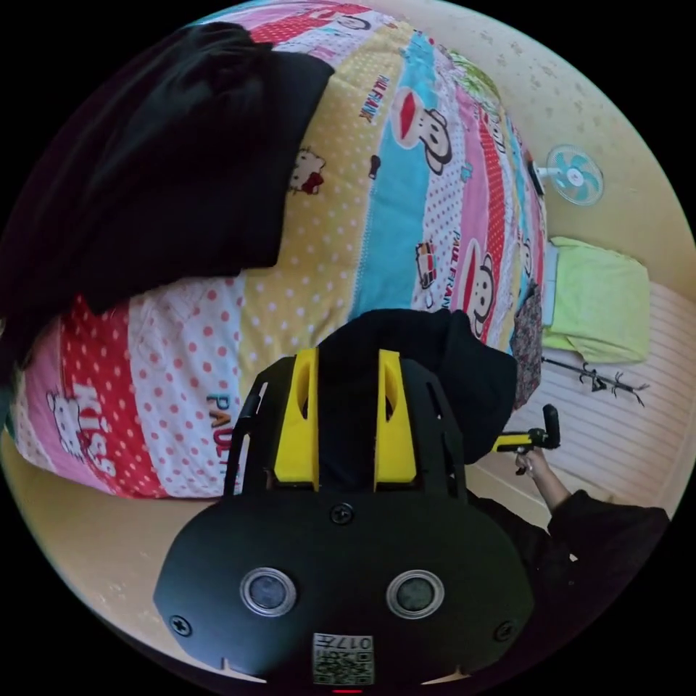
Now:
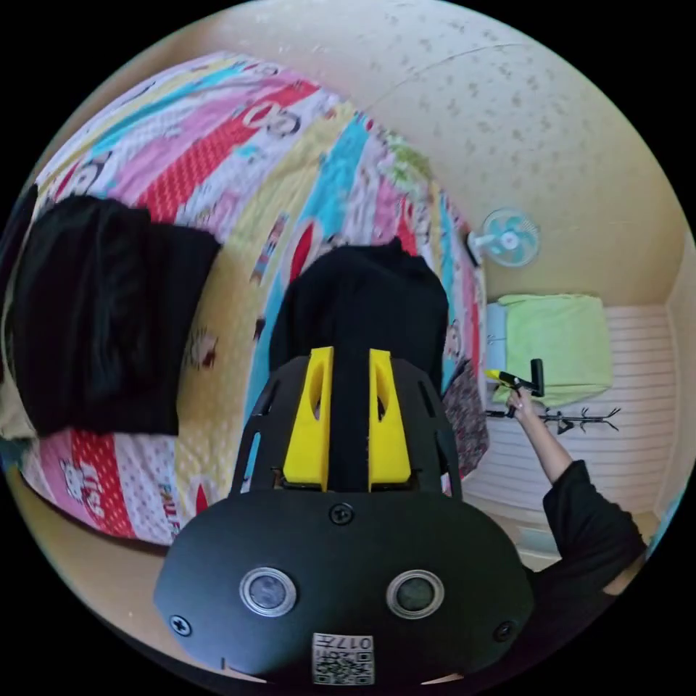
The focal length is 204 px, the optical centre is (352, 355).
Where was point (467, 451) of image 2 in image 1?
[523, 382]
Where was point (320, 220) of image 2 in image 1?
[418, 93]
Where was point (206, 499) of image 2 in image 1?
hidden
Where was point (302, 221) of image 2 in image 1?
[402, 87]
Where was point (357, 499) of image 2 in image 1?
on the gripper
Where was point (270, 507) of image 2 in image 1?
on the gripper
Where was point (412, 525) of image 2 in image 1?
on the gripper
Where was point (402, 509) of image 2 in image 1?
on the gripper
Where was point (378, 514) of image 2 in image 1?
on the gripper
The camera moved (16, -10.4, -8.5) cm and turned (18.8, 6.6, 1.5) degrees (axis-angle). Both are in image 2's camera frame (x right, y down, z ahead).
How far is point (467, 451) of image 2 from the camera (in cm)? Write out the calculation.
Match in image 1: (523, 382)
Lens distortion: too large to triangulate
Depth by eye ≈ 85.3 cm
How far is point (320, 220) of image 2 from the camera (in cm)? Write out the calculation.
Match in image 1: (418, 93)
Lens distortion: too large to triangulate
Depth by eye ≈ 41.2 cm
